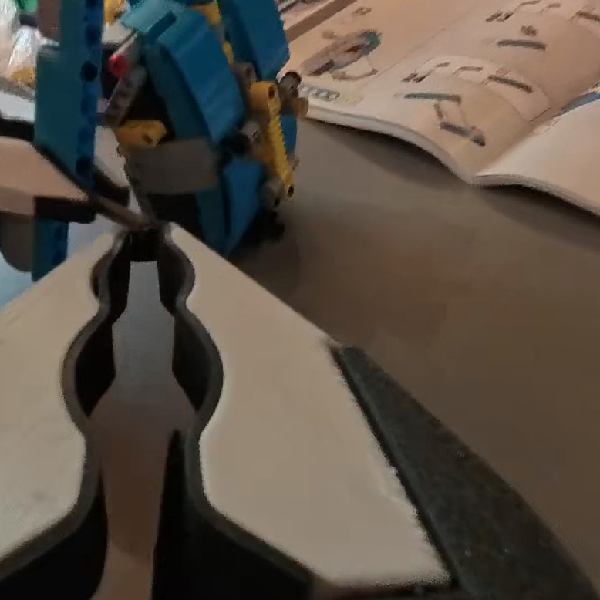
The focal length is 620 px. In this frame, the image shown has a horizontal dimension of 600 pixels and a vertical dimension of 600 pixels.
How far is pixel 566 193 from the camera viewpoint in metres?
0.274

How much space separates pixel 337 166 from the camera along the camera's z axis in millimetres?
332

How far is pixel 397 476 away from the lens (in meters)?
0.080

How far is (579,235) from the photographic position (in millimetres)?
276

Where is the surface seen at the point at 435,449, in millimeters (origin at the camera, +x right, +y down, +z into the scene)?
(16, 19, 85)

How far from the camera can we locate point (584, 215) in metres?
0.283

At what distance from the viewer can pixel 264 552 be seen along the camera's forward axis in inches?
2.67

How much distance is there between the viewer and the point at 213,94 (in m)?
0.223

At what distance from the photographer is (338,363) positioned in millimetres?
96

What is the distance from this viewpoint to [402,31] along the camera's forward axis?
39.7 centimetres

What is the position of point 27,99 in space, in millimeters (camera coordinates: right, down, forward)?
(-93, -69, 195)
